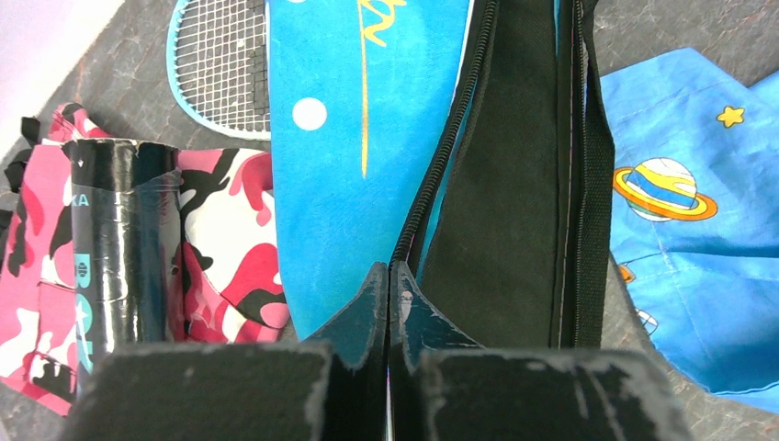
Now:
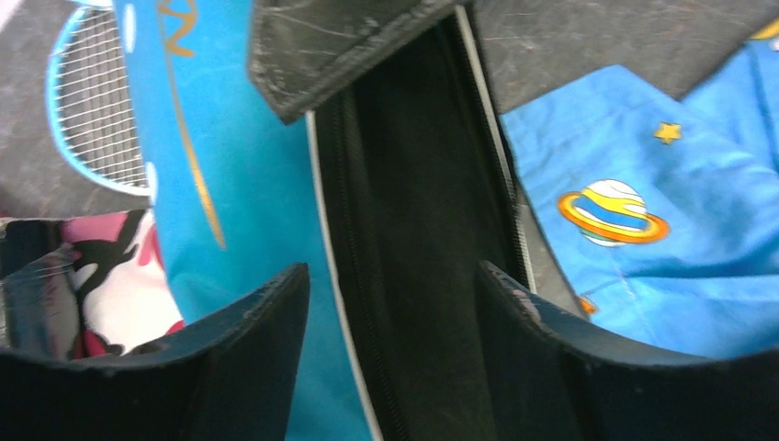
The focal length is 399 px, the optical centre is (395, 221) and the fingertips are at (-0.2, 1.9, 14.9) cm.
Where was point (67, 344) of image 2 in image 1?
[172, 250]
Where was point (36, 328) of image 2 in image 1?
[151, 231]
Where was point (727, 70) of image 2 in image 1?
out of view
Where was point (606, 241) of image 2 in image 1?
[653, 215]
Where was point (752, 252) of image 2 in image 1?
out of view
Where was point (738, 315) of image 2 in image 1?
[775, 297]
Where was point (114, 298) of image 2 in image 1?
[208, 219]
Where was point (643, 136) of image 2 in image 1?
[705, 118]
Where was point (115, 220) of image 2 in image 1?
[213, 155]
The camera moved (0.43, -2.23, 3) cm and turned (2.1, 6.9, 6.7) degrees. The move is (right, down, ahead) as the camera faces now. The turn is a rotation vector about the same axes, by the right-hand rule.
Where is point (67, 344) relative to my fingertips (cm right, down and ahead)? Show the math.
Match in image 1: (172, 250)
Lens distortion: small
Without the rotation = (172, 250) rotated by (-2.1, -6.9, -6.7) degrees = (109, 299)
Disparity in y = 299 − 344 = -45 px
Pixels from centre = 299 − 221 = 78 px
Depth = (focal length × move down − pixels from centre × move ahead) / disparity = (399 × (-2.23) − 78 × 3) / (-45) = (-889.77 − 234) / (-45) = -1123.77 / (-45) = 25.0 cm
Right of the camera ≈ -20.9 cm
Down from the camera ≈ 7.7 cm
From the fingertips = (right, down, depth) − fingertips = (-20.9, 7.7, 25.0) − (-0.2, 1.9, 14.9) = (-20.7, 5.8, 10.1) cm
Would closing now pinch that exact spot? no
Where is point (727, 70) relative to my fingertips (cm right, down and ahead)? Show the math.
Match in image 1: out of view, so can't triangulate
Depth by eye ≈ 22.2 cm
Right of the camera ≈ 18.7 cm
Down from the camera ≈ -8.5 cm
From the fingertips = (right, down, depth) − fingertips = (18.7, -8.5, 22.2) − (-0.2, 1.9, 14.9) = (18.9, -10.4, 7.3) cm
Would closing now pinch that exact spot? no
